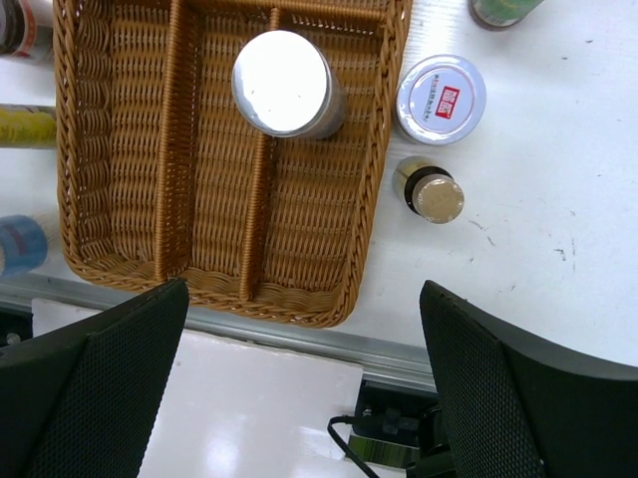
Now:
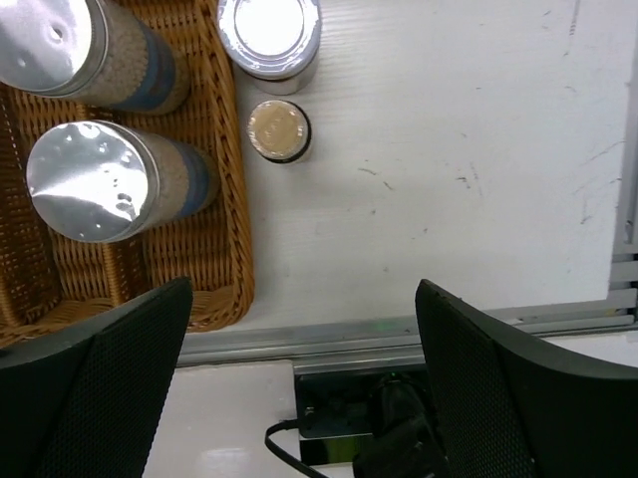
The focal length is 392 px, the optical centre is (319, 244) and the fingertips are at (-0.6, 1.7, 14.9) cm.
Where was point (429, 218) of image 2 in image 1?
[519, 277]
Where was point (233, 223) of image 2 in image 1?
[355, 245]
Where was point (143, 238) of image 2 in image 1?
[268, 232]
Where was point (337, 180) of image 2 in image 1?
[446, 226]
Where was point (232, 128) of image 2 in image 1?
[378, 171]
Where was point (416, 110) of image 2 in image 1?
[535, 182]
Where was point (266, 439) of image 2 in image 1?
[329, 427]
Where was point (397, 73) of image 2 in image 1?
[527, 147]
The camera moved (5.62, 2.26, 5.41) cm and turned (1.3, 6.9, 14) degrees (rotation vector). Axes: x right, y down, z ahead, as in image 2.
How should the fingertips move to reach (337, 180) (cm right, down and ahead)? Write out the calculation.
Same point in image 1: (446, 226)
Lens distortion: small
Without the rotation = (446, 226) rotated by (-1.3, -6.9, -14) degrees = (389, 212)
Shift in x = 389 - 337 = 52 px
Pixels from centre = 389 - 319 = 70 px
Depth = (focal length * move right - pixels from centre * move ahead) / shift = (392 * 5.62 - 70 * 5.41) / 52 = (2203.04 - 378.7) / 52 = 1824.34 / 52 = 35.1 cm
Right of the camera = (x - centre x) * depth / focal length = (337 - 319) * 35.1 / 392 = 1.6 cm
Down from the camera = (y - centre y) * depth / focal length = (180 - 244) * 35.1 / 392 = -5.7 cm
Offset = (right, down, depth) - fingertips = (1.6, -5.7, 35.1) - (-0.6, 1.7, 14.9) = (2.2, -7.4, 20.2) cm
Between the fingers? no
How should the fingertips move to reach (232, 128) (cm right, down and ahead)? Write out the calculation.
Same point in image 1: (378, 171)
Lens distortion: small
Without the rotation = (378, 171) rotated by (-1.3, -6.9, -14) degrees = (313, 174)
Shift in x = 313 - 232 = 81 px
Pixels from centre = 313 - 319 = -6 px
Depth = (focal length * move right - pixels from centre * move ahead) / shift = (392 * 5.62 - (-6) * 5.41) / 81 = (2203.04 - (-32.46)) / 81 = 2235.5 / 81 = 27.6 cm
Right of the camera = (x - centre x) * depth / focal length = (232 - 319) * 27.6 / 392 = -6.1 cm
Down from the camera = (y - centre y) * depth / focal length = (128 - 244) * 27.6 / 392 = -8.2 cm
Offset = (right, down, depth) - fingertips = (-6.1, -8.2, 27.6) - (-0.6, 1.7, 14.9) = (-5.5, -9.9, 12.7) cm
Between the fingers? no
